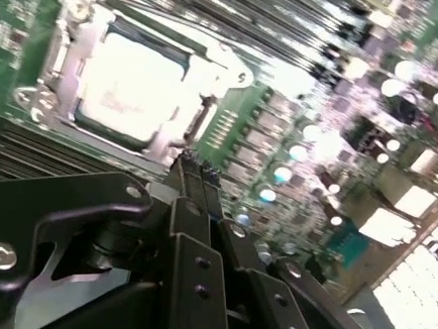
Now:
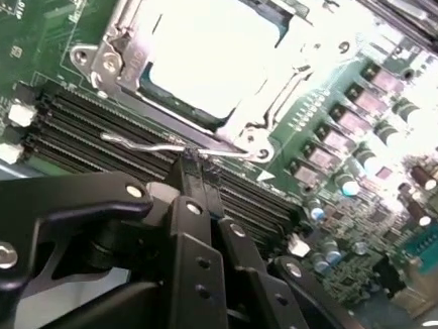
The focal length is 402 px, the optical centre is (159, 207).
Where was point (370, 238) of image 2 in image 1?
[297, 239]
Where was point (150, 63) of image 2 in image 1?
[81, 99]
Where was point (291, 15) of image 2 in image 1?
[190, 54]
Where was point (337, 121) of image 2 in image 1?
[245, 138]
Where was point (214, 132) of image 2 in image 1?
[142, 153]
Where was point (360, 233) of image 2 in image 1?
[287, 235]
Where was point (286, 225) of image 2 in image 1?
hidden
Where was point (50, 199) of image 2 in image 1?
on the gripper
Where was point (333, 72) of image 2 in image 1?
[237, 97]
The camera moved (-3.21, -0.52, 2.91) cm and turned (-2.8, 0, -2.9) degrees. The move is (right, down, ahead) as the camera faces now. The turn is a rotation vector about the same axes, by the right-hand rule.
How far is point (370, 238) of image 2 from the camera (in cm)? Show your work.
Same point in image 1: (297, 239)
Lens distortion: small
Without the rotation = (297, 239) rotated by (2.8, 0, 2.9) degrees = (295, 226)
Shift in x = 295 - 370 = -75 px
Pixels from centre = 295 - 159 = 136 px
Depth = (focal length * move right - pixels from centre * move ahead) / shift = (402 * (-3.21) - 136 * 2.91) / (-75) = (-1290.42 - 395.76) / (-75) = -1686.18 / (-75) = 22.5 cm
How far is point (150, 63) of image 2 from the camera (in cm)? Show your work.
Same point in image 1: (81, 99)
Lens distortion: small
Without the rotation = (81, 99) rotated by (2.8, 0, 2.9) degrees = (86, 74)
Shift in x = 86 - 150 = -64 px
Pixels from centre = 86 - 159 = -73 px
Depth = (focal length * move right - pixels from centre * move ahead) / shift = (402 * (-3.21) - (-73) * 2.91) / (-64) = (-1290.42 - (-212.43)) / (-64) = -1077.99 / (-64) = 16.8 cm
